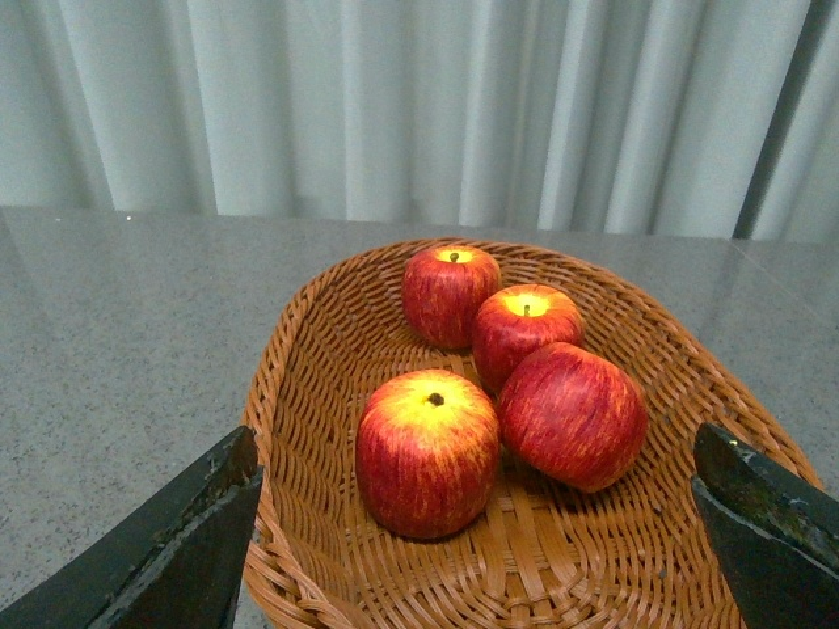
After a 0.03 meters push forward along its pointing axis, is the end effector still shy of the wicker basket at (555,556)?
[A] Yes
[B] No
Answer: [A]
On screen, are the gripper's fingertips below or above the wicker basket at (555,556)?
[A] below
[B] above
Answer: [B]
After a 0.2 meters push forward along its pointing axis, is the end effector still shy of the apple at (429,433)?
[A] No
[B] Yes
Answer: [A]
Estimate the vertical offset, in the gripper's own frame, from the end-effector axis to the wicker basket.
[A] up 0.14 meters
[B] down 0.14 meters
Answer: [B]
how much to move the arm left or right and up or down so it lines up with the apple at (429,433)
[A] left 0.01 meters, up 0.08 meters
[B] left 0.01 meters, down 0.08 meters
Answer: [B]
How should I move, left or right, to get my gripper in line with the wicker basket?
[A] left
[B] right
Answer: [B]
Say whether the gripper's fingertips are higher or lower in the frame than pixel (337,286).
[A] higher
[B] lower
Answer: [B]
